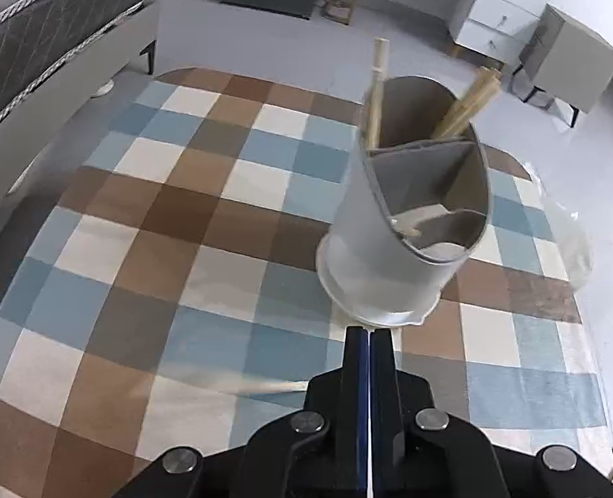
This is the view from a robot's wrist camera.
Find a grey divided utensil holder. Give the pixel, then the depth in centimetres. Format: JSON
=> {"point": [400, 246], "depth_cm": 27.2}
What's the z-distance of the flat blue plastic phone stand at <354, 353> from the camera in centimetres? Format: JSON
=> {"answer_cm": null}
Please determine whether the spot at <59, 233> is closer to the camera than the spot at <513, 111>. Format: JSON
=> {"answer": true}
